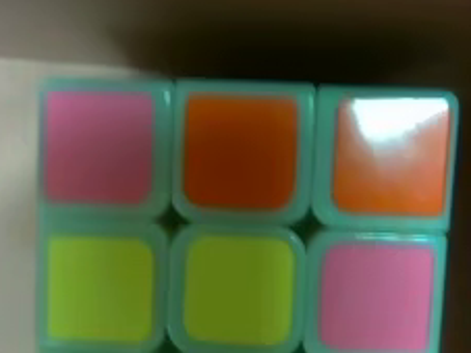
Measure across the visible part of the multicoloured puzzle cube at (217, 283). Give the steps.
Real size ≈ 5.5 cm
Edge pixels: (39, 276), (443, 294)
Apparent size = √((443 - 39)² + (294 - 276)²) = 404 px
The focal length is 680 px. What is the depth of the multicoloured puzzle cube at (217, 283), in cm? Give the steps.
Distance = focal length · real size / apparent size = 680 · 5.5 / 404 = 9.3 cm
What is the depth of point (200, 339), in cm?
9.2
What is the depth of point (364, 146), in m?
0.087
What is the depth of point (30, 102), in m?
0.146
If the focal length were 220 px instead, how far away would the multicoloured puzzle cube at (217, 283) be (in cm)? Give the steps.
Distance = focal length · real size / apparent size = 220 · 5.5 / 404 = 3.0 cm
